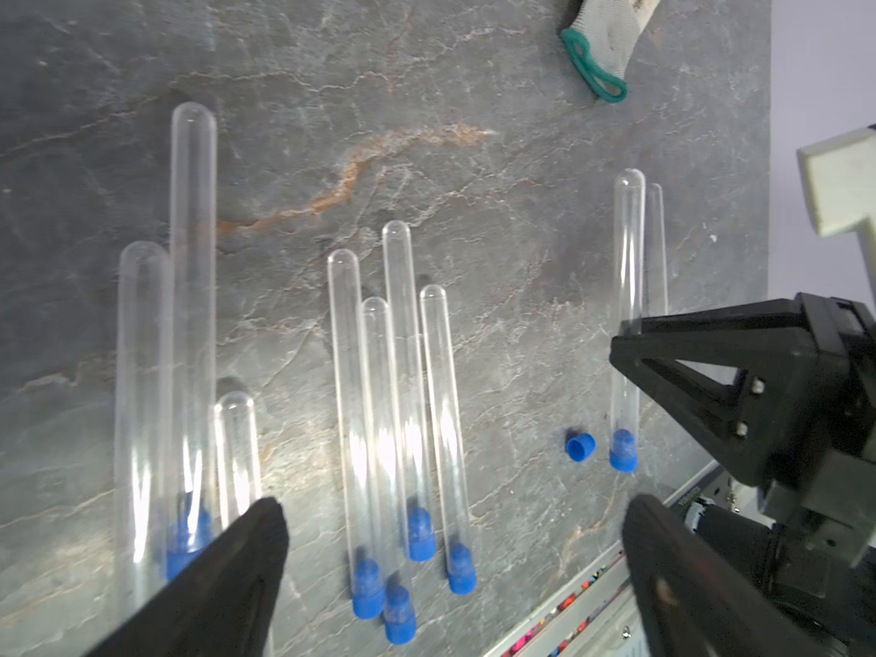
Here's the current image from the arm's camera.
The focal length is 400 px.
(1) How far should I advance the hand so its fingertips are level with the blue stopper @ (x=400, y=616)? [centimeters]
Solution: 4.9 cm
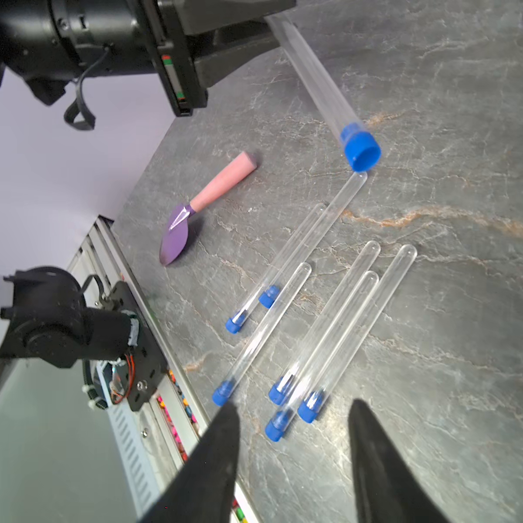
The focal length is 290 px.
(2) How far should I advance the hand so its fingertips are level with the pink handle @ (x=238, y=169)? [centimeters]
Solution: 31.7 cm
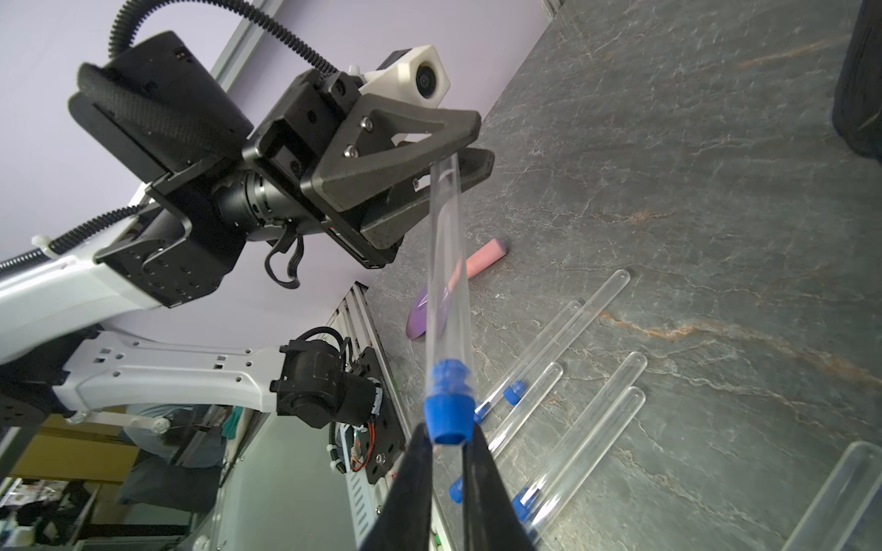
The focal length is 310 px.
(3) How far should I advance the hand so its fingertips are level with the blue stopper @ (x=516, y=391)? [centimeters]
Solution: 16.0 cm
